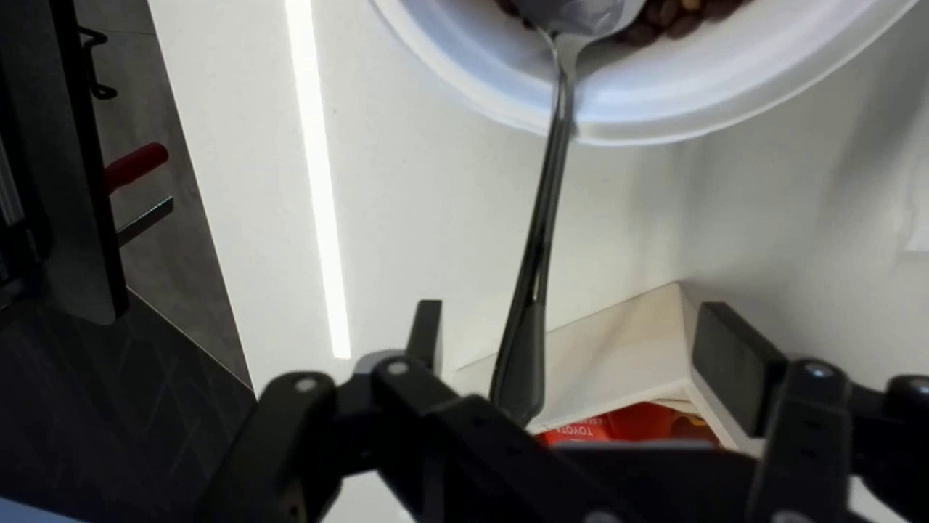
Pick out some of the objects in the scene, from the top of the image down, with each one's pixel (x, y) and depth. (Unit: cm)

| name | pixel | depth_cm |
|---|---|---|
| brown bean | [686, 24] | 16.5 |
| brown bean | [639, 33] | 17.1 |
| white bowl | [733, 70] | 15.7 |

